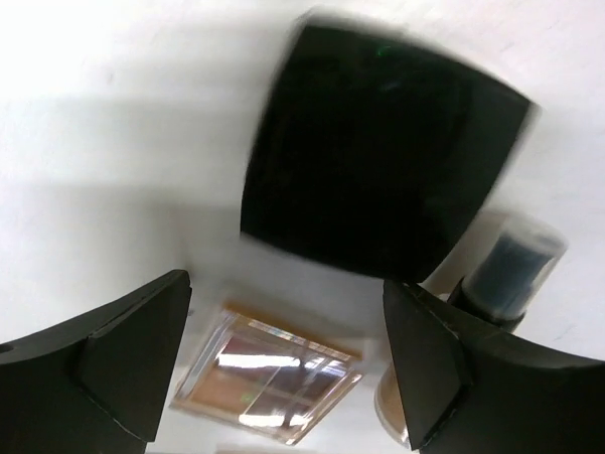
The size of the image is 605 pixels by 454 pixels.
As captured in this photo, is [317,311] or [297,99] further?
[317,311]

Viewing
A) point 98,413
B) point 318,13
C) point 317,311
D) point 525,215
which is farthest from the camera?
point 317,311

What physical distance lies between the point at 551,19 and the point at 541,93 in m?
0.02

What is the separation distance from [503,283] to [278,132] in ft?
0.26

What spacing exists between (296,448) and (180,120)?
0.623ft

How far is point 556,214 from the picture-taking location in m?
0.14

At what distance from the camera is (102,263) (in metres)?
0.15

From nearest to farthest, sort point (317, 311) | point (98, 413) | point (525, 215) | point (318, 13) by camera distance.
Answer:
1. point (98, 413)
2. point (318, 13)
3. point (525, 215)
4. point (317, 311)

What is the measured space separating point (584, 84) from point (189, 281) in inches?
5.62

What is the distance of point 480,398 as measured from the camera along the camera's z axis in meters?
0.07

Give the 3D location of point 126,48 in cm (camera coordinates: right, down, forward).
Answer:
(-4.9, -4.9, 10.9)

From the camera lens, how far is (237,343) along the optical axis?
167 mm

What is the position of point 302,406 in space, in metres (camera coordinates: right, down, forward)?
(0.000, 0.086, 0.188)

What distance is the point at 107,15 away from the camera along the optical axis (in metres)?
0.10

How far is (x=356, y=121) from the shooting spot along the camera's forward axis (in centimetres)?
9.9

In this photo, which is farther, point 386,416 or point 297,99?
point 386,416

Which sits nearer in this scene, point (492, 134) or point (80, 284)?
point (492, 134)

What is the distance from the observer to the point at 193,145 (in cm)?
12.4

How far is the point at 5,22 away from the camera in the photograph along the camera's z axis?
10.6cm

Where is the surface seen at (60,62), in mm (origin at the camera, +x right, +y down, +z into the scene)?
(-69, -47, 111)

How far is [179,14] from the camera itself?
10.5cm

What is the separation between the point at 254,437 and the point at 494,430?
180 millimetres

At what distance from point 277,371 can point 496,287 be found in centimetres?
10.1
